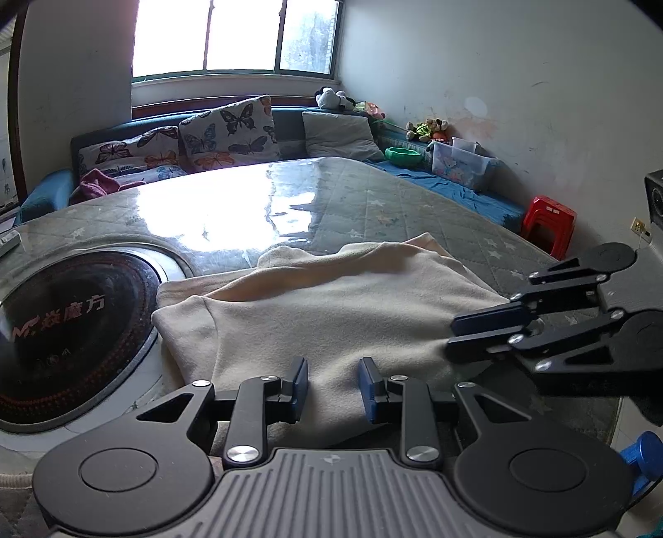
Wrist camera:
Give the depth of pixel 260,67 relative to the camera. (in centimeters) Maybe 227.4 cm.
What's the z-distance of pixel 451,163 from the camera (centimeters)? It's 187.1 cm away.
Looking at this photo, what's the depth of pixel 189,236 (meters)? About 0.326 m from the camera.
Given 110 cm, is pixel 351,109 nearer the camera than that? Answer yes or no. No
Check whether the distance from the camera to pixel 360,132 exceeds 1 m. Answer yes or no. Yes
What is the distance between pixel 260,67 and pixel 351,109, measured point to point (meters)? 1.033 m or so.
